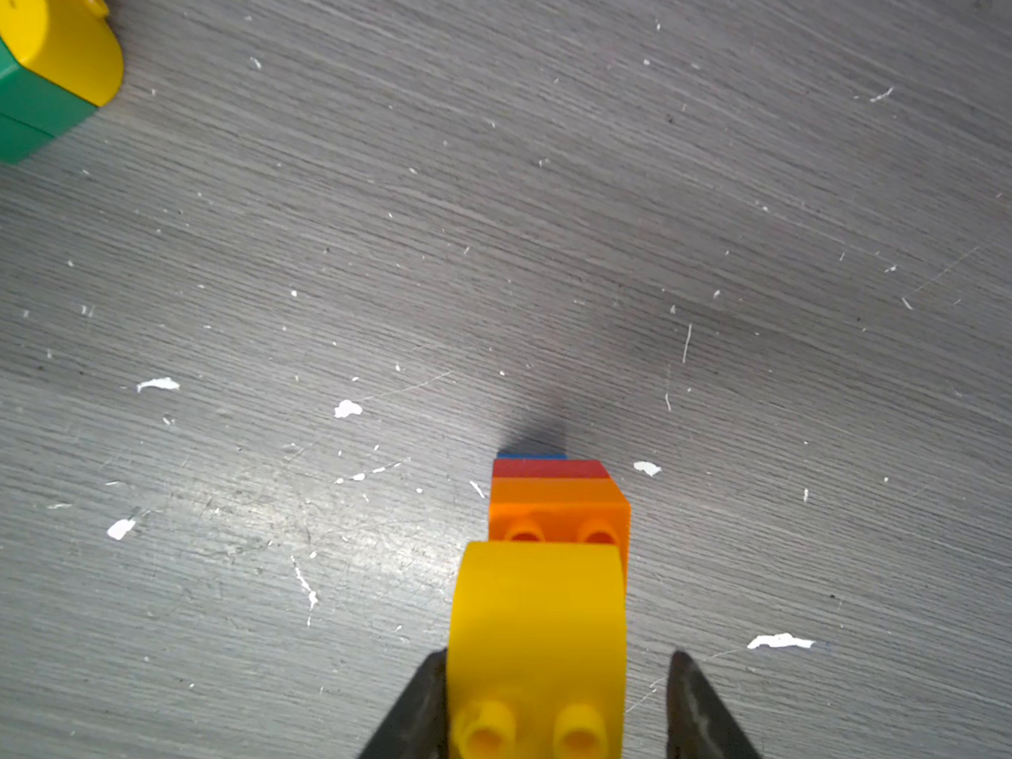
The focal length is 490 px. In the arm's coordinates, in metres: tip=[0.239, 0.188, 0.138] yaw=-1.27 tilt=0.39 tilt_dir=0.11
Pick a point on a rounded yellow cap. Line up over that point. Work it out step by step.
Rounded yellow cap: at (537, 620)
Going straight down, the gripper lands at: (571, 675)
Gap right in the image ~ -0.007 m
Gap up in the image ~ 0.018 m
Image right, in the arm's axes = (cos(yaw), sin(yaw)) = (cos(-1.27), sin(-1.27)) = (0.296, -0.955)
Image up, in the arm's axes = (-sin(yaw), cos(yaw)) = (0.955, 0.296)
Move = gap right * image right + gap up * image up = -0.007 * (0.296, -0.955) + 0.018 * (0.955, 0.296) = (0.015, 0.012) m
Target = tip + move = (0.239, 0.188) + (0.015, 0.012) = (0.254, 0.200) m
Distance to move = sqrt(0.015**2 + 0.012**2) = 0.019 m
Already lined up (within 0.02 m)? 0.019 < 0.02, so yes
